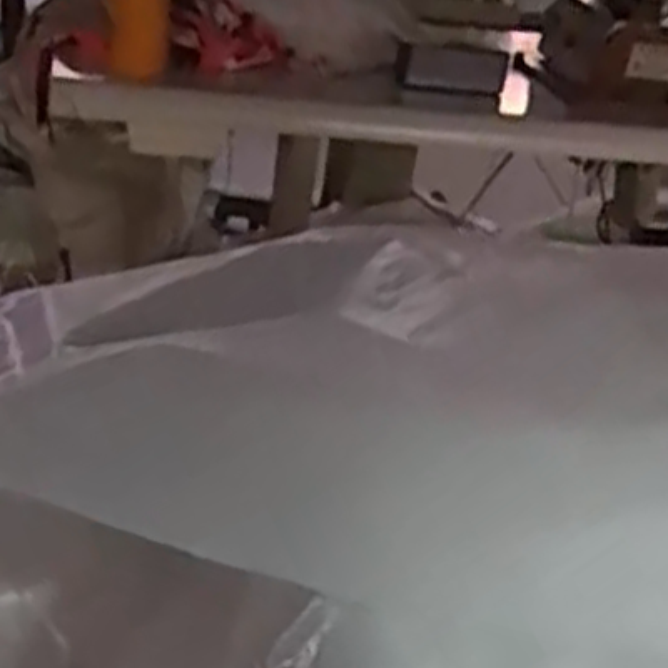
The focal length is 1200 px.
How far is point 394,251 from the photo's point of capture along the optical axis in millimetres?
760

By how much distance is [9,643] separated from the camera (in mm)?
614

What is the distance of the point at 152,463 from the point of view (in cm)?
49.9

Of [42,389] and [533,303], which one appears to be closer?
[42,389]

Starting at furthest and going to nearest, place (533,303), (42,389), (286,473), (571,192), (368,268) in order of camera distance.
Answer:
(571,192) > (368,268) > (533,303) > (286,473) > (42,389)

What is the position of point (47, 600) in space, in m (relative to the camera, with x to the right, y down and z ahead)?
(-0.152, 0.141, 0.616)

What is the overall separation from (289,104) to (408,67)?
150 mm

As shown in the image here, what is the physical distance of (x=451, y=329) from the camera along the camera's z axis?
0.657m

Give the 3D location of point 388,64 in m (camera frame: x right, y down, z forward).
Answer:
(0.062, -0.316, 1.482)

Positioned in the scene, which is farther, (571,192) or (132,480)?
(571,192)

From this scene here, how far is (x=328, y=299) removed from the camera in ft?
2.411

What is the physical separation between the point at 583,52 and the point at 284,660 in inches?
46.65

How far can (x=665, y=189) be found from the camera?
1706 mm

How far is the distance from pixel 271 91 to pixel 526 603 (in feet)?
3.330

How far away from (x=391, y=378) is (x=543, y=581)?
20.8cm

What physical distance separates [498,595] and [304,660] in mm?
77

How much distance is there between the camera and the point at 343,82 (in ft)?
4.644

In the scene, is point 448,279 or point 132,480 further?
point 448,279

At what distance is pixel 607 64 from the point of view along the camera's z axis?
1.455 meters

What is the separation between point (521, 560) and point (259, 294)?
33.4cm

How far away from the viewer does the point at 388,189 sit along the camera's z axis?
2.243m

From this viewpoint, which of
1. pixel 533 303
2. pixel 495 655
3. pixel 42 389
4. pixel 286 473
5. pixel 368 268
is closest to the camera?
pixel 495 655

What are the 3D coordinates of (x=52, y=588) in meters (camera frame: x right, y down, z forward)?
(-0.149, 0.135, 0.616)
